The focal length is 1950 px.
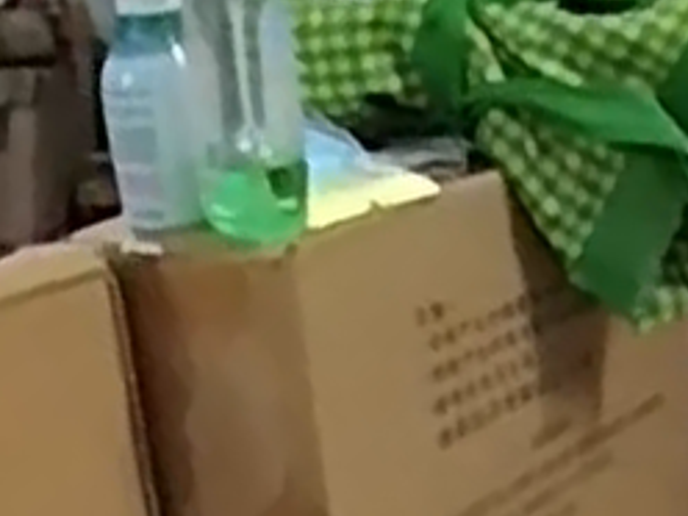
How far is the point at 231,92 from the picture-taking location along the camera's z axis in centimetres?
67.8

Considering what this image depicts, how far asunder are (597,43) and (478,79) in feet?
0.156

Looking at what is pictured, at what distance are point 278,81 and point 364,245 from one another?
0.065 metres

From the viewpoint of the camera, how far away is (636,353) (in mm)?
829

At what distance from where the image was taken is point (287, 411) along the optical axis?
0.652 metres

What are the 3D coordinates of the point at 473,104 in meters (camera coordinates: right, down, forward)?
(0.050, -0.060, 0.757)

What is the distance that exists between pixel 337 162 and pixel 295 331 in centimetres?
10.5

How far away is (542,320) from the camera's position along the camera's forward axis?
2.533ft

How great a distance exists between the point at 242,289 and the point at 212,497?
0.264 feet

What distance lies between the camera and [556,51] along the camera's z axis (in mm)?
744

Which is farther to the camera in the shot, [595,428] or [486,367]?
[595,428]

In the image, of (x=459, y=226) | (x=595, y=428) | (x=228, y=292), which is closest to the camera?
(x=228, y=292)

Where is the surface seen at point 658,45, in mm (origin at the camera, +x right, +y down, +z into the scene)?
(118, -80, 731)

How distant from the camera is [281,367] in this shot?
0.647 m

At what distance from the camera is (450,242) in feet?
2.344

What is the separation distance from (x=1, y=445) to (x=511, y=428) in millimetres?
211

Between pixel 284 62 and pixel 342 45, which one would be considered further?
pixel 342 45

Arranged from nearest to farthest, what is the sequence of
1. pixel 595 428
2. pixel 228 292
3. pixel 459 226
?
1. pixel 228 292
2. pixel 459 226
3. pixel 595 428

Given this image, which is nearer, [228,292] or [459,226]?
[228,292]

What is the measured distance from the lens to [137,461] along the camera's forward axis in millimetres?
676

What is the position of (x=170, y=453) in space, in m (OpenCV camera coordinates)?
(-0.060, 0.068, 0.680)

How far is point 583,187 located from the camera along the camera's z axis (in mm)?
738

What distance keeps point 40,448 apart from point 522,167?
0.215 m
